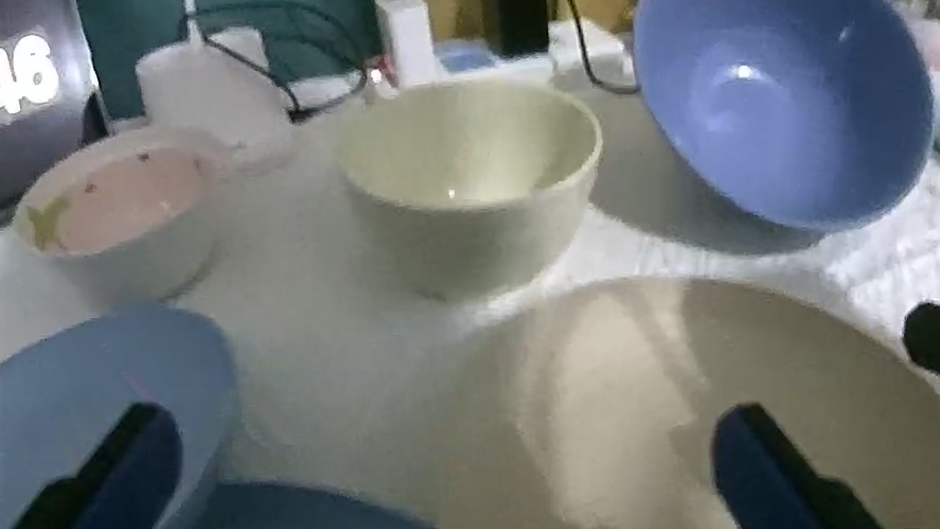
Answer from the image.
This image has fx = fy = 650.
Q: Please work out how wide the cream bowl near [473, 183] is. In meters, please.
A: The cream bowl near [473, 183]: about 0.097 m.
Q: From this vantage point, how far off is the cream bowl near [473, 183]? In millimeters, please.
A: Its depth is about 351 mm.
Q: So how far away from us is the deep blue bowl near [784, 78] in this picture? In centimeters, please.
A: That's 33.7 cm.
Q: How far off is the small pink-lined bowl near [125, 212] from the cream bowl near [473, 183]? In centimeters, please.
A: My estimate is 20.2 cm.
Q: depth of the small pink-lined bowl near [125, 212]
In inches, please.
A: The camera is 13.8 in from the small pink-lined bowl near [125, 212].
